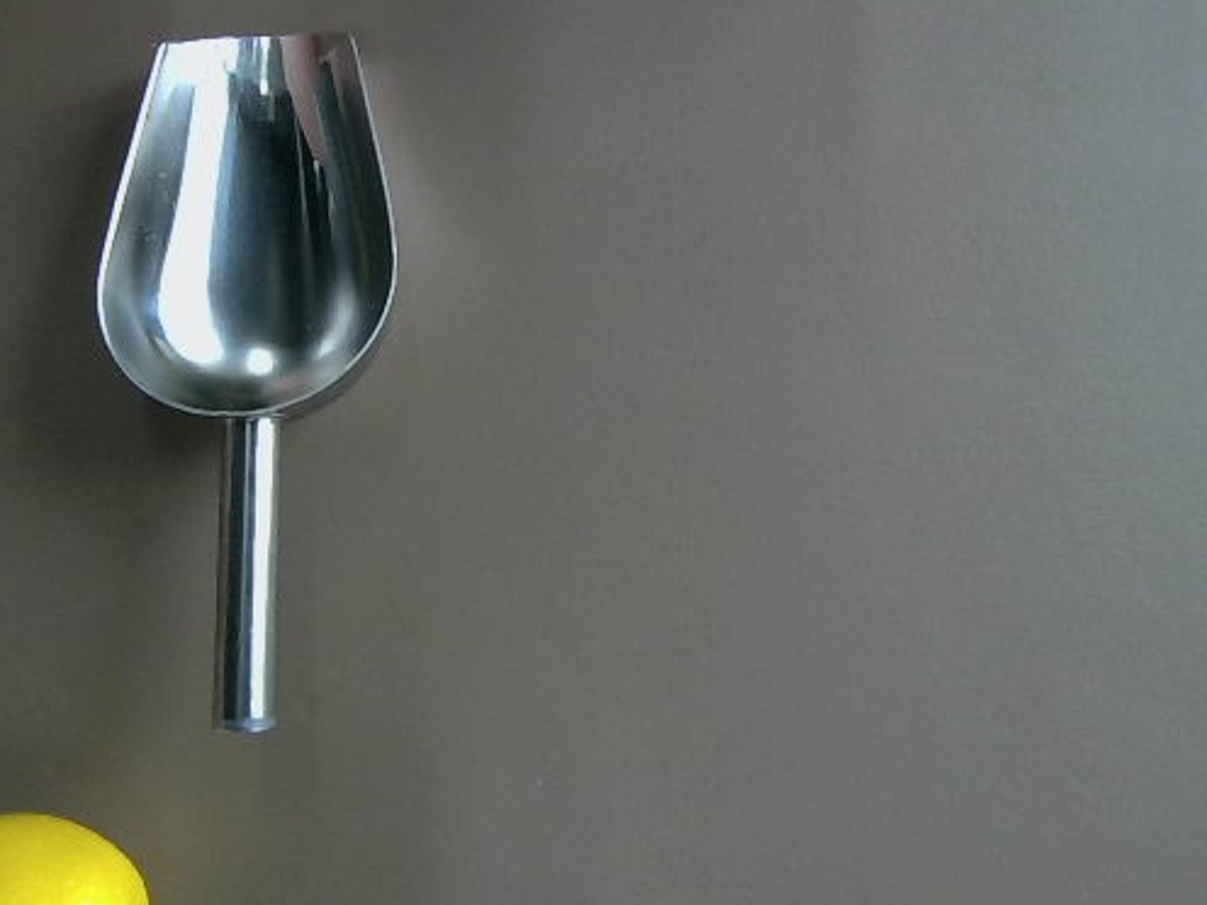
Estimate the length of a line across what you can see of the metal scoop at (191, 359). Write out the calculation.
True size ≈ 7.7 cm
Endpoints: (105, 339), (337, 394)
Size in the image = √((337 - 105)² + (394 - 339)²) = 238 px
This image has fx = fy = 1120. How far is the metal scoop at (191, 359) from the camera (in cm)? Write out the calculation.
Distance = focal length · true size / size in the image = 1120 · 7.7 / 238 = 36.2 cm
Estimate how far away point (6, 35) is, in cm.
41.7
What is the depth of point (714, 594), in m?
0.388
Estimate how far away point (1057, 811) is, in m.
0.377
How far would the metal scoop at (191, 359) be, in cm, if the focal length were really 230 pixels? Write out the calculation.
Distance = focal length · true size / size in the image = 230 · 7.7 / 238 = 7.4 cm
